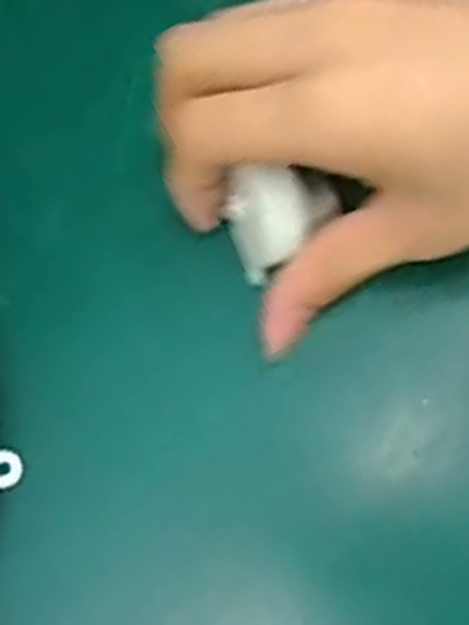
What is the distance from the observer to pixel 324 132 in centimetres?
28.3

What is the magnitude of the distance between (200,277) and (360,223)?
2.51 inches

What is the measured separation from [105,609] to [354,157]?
0.505 feet

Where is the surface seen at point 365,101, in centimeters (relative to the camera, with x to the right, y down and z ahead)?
(3.4, -5.4, 27.7)

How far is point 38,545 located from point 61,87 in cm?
14.5

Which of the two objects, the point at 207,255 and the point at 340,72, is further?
the point at 207,255

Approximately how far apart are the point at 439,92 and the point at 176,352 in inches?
4.92

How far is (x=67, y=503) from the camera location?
336 millimetres

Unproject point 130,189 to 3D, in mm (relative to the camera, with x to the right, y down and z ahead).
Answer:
(-33, -39, 351)

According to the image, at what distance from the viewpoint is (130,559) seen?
34.0cm

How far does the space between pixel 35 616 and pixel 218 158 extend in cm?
14.2

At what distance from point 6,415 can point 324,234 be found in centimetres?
11.0

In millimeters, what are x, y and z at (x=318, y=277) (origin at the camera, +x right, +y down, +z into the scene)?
(25, -10, 318)

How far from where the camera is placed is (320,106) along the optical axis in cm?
28.0

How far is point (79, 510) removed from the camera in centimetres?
33.7

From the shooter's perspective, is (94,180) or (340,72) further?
(94,180)

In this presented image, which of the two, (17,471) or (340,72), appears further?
(17,471)

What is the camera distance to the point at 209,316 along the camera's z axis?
0.354 meters

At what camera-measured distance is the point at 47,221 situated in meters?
0.350

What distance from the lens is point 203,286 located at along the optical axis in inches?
13.91

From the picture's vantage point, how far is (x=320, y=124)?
0.282 meters
